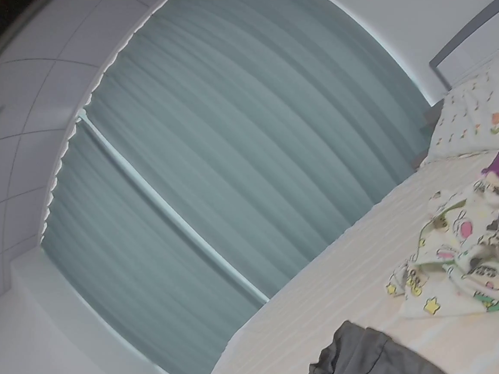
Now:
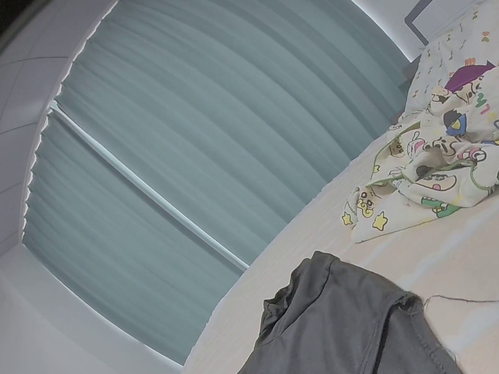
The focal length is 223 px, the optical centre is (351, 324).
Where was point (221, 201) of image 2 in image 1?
[244, 233]
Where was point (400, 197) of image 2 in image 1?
[451, 284]
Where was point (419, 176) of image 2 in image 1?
[471, 268]
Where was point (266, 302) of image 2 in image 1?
[312, 366]
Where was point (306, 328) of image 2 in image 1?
out of view
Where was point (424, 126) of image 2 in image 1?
[470, 205]
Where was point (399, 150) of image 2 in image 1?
[443, 224]
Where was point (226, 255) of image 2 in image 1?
[245, 286]
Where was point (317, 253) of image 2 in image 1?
[368, 329]
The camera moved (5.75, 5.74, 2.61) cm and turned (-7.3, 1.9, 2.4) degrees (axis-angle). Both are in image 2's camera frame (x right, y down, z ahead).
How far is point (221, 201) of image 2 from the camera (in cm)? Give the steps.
In image 1: (244, 233)
Lens distortion: too large to triangulate
Depth by eye: about 125.8 cm
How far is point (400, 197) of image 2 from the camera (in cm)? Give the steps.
In image 1: (451, 284)
Lens distortion: too large to triangulate
Depth by eye: about 23.0 cm
